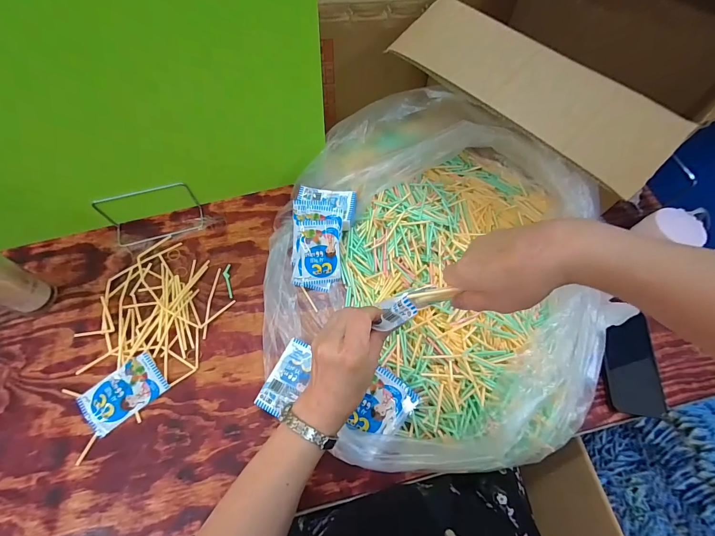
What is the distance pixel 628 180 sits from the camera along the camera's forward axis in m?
0.389

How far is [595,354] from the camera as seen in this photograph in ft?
1.574

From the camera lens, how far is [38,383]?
488 millimetres

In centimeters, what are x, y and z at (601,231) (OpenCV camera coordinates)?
(14.6, -2.2, 20.0)

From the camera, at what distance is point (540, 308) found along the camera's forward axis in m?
0.497

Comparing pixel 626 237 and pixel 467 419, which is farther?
pixel 467 419

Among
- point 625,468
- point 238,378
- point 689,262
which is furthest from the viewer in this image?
point 625,468

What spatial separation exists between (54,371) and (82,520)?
8.26 inches

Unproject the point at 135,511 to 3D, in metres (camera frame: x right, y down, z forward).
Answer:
(-0.287, 0.314, 0.430)

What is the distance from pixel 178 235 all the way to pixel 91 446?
1.113 ft

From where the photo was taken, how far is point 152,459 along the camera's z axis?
454 millimetres

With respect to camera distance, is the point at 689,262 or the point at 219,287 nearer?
the point at 689,262

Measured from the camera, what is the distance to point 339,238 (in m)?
0.561

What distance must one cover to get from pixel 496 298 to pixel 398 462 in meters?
0.294

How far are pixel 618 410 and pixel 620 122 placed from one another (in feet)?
1.294

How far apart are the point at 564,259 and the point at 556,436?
348 mm

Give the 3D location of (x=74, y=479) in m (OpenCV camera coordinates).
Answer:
(-0.375, 0.279, 0.442)

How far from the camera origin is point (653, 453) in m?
0.696

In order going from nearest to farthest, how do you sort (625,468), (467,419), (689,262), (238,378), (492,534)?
(689,262)
(492,534)
(467,419)
(238,378)
(625,468)

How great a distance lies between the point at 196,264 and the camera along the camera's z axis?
1.901 feet

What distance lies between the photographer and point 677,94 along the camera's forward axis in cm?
56.0

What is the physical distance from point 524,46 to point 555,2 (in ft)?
1.014

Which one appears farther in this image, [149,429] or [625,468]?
[625,468]
